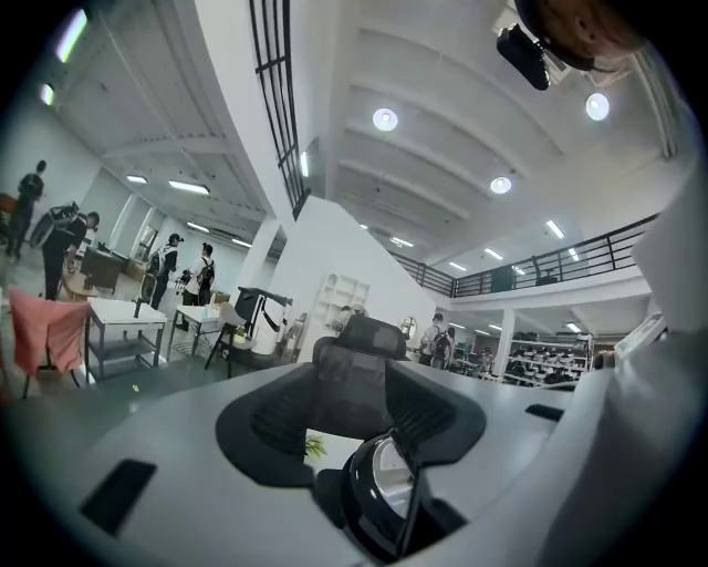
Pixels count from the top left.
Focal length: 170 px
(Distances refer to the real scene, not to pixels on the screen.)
Distance (the spot at pixel x=292, y=271, the spot at pixel x=409, y=195)	16.1 feet
depth at the spot at pixel x=415, y=136	12.0 feet
distant one of the spot at pixel x=332, y=182, the spot at pixel x=292, y=271	the spot at pixel x=332, y=182
farthest of the spot at pixel x=333, y=323 and the spot at pixel x=409, y=195	the spot at pixel x=409, y=195
farthest of the spot at pixel x=278, y=175 and the spot at pixel x=260, y=245	the spot at pixel x=260, y=245
the spot at pixel x=332, y=182 to the spot at pixel x=415, y=136 straight line	10.4 feet
